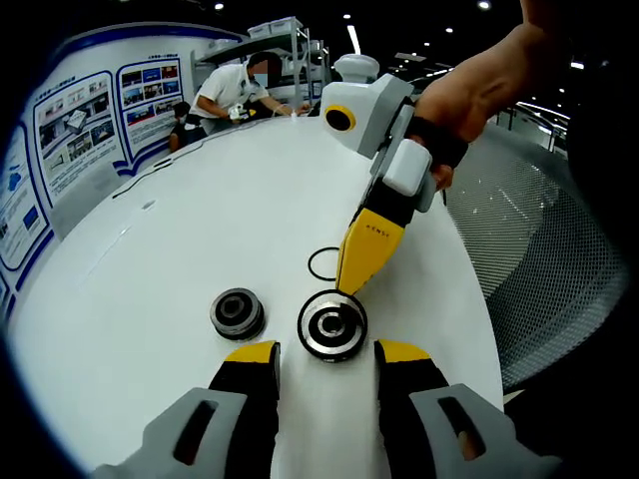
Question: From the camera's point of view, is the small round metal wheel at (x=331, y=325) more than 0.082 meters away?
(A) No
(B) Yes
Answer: B

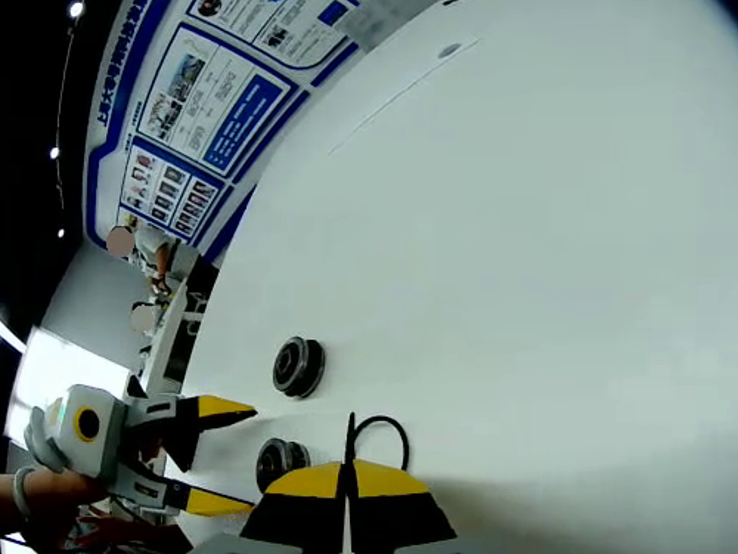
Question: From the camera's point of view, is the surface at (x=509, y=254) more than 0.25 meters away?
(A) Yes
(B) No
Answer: B

